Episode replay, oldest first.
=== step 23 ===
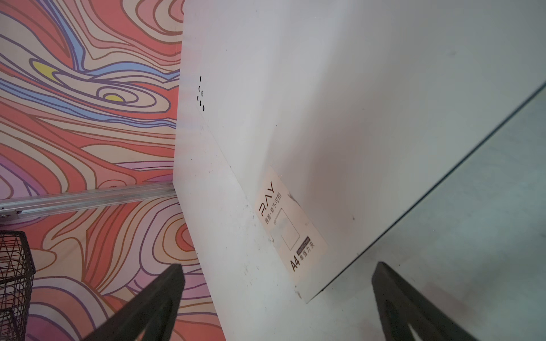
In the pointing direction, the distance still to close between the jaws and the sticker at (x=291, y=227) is 8.0 cm.
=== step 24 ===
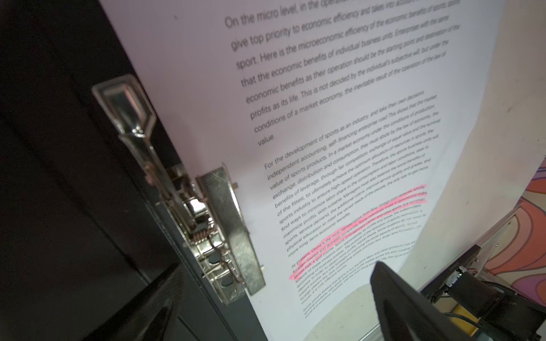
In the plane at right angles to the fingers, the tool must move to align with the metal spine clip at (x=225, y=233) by 1.9 cm left and 3.0 cm up.
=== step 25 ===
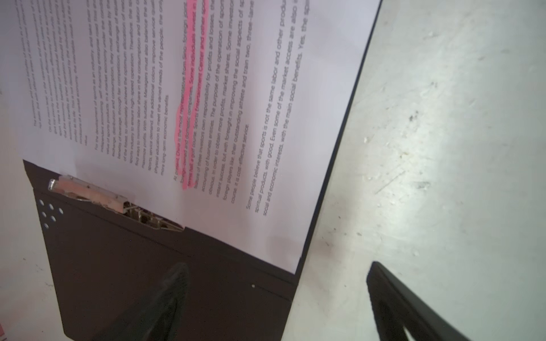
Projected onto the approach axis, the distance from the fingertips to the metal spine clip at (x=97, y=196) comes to 9.2 cm.
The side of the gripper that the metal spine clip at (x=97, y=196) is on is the left.
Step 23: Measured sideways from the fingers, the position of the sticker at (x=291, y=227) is 1.8 cm right.
